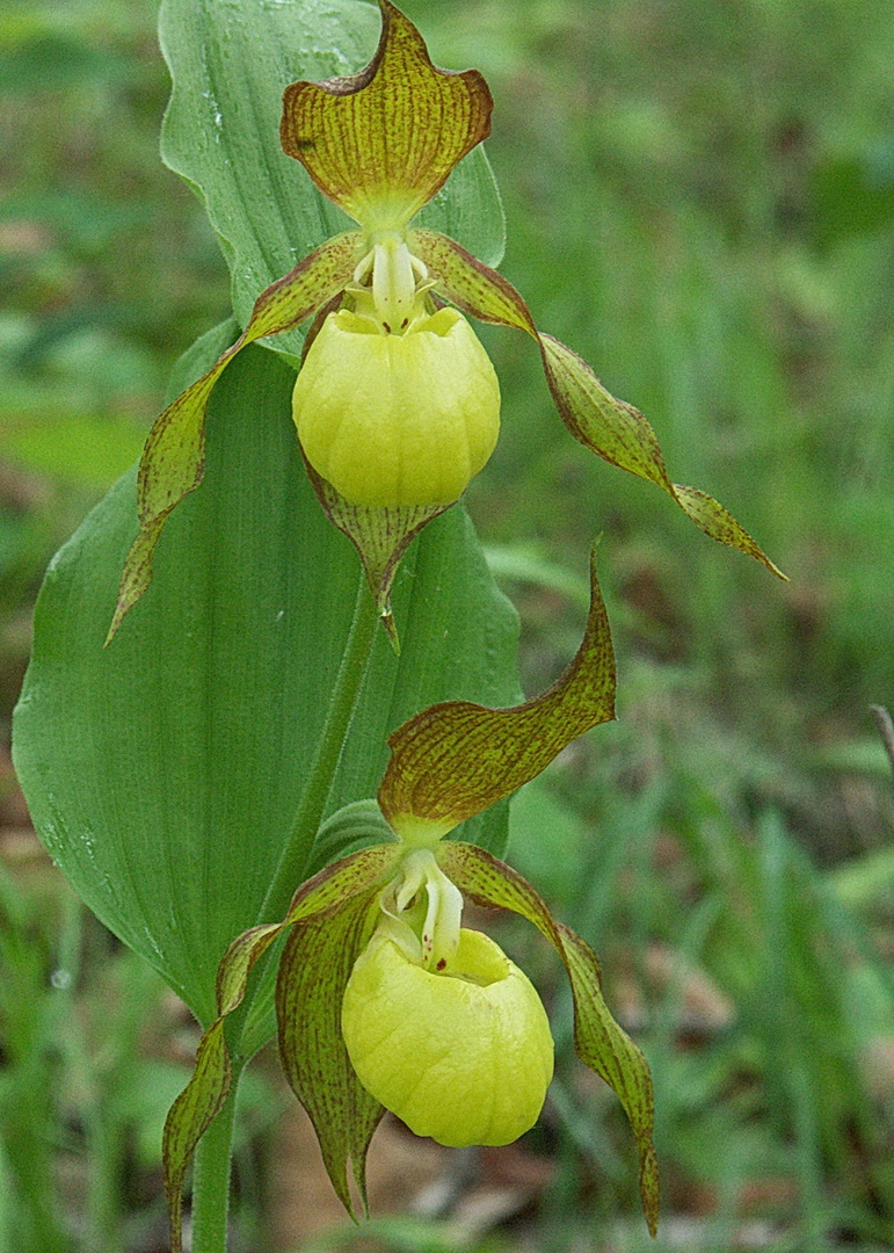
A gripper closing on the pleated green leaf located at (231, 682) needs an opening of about 8.3 centimeters.
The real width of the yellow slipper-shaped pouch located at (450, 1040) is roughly 2.7 centimeters.
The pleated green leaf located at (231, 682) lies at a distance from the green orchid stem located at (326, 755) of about 3.4 centimeters.
